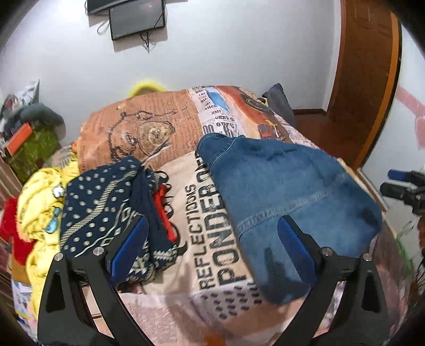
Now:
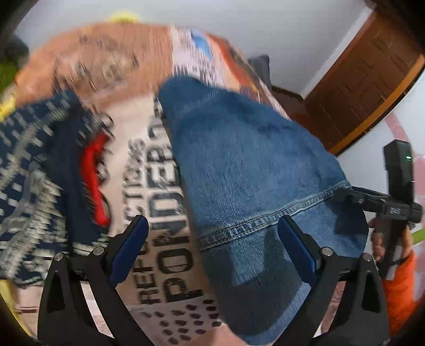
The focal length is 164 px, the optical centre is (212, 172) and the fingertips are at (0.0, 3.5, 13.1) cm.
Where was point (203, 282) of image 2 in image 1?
[246, 269]
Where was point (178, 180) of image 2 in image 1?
[222, 204]
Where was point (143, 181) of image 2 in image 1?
[199, 208]
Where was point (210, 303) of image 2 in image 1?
[253, 285]
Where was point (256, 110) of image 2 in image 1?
[263, 146]
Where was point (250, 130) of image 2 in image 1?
[261, 161]
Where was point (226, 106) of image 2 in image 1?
[243, 150]
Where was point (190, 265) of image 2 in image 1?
[237, 258]
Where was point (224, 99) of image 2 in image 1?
[241, 145]
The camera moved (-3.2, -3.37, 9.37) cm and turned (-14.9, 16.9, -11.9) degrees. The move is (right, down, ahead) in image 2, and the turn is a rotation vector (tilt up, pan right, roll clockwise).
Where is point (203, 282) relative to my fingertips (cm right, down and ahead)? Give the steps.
Same point in image 1: (246, 269)
Lens distortion: large, but it mostly cancels out here
Corrected for the turn = (246, 269) rotated by (14.9, -16.9, 11.9) degrees = (182, 218)
Parallax in y = 218 − 282 = -64 px
Pixels from centre = 218 − 172 = 46 px
Depth = (focal length × move down − pixels from centre × move ahead) / parallax = (164 × (-3.37) − 46 × 9.37) / (-64) = (-552.68 − 431.02) / (-64) = -983.7 / (-64) = 15.4 cm
Right of the camera ≈ -1.0 cm
Down from the camera ≈ 12.4 cm
Offset = (right, down, depth) − fingertips = (-1.0, 12.4, 15.4) − (0.0, 3.5, 13.1) = (-1.0, 8.9, 2.3) cm
Would the fingertips close on that exact spot? no
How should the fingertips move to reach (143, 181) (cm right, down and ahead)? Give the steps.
Same point in image 1: (199, 208)
Lens distortion: small
Corrected for the turn = (199, 208) rotated by (14.9, -16.9, 11.9) degrees = (145, 157)
Parallax in y = 157 − 181 = -24 px
Pixels from centre = 157 − 172 = -15 px
Depth = (focal length × move down − pixels from centre × move ahead) / parallax = (164 × (-3.37) − (-15) × 9.37) / (-24) = (-552.68 − (-140.55)) / (-24) = -412.13 / (-24) = 17.2 cm
Right of the camera ≈ -7.8 cm
Down from the camera ≈ 1.1 cm
Offset = (right, down, depth) − fingertips = (-7.8, 1.1, 17.2) − (0.0, 3.5, 13.1) = (-7.8, -2.4, 4.1) cm
Would the fingertips close on that exact spot? no
